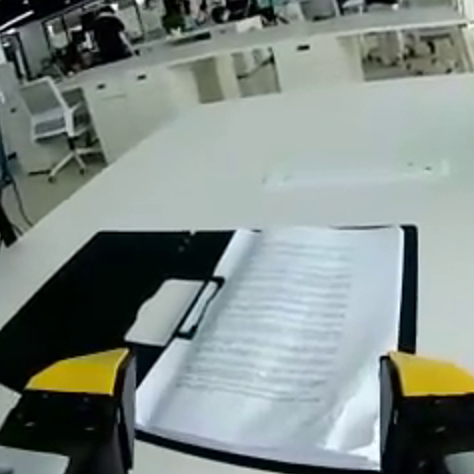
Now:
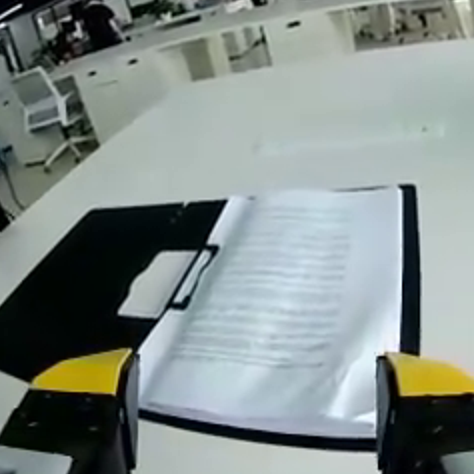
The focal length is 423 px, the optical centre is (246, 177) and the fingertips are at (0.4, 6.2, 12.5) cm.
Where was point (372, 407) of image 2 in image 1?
[366, 441]
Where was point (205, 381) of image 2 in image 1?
[208, 409]
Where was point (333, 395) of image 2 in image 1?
[329, 429]
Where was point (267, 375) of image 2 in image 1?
[268, 407]
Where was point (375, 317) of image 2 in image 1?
[372, 355]
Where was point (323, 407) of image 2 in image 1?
[320, 440]
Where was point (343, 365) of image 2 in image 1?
[339, 401]
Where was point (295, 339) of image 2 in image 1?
[296, 373]
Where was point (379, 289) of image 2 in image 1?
[377, 327]
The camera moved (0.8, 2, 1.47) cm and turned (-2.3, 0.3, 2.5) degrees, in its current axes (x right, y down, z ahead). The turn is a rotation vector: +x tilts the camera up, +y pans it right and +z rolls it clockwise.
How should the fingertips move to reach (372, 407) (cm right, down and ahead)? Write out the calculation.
Match in image 1: (366, 441)
Lens distortion: too large to triangulate
Depth by eye ≈ 23.3 cm
Right of the camera ≈ 8.0 cm
Down from the camera ≈ 14.7 cm
Offset = (right, down, depth) − fingertips = (8.0, 14.7, 23.3) − (0.4, 6.2, 12.5) = (7.6, 8.5, 10.8) cm
Between the fingers? no
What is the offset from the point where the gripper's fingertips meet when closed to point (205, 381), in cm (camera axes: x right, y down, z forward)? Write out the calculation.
Match in image 1: (208, 409)
Lens distortion: too large to triangulate
Depth by eye ≈ 29.2 cm
Right of the camera ≈ -3.2 cm
Down from the camera ≈ 15.4 cm
Offset = (right, down, depth) − fingertips = (-3.2, 15.4, 29.2) − (0.4, 6.2, 12.5) = (-3.6, 9.2, 16.7) cm
Between the fingers? no
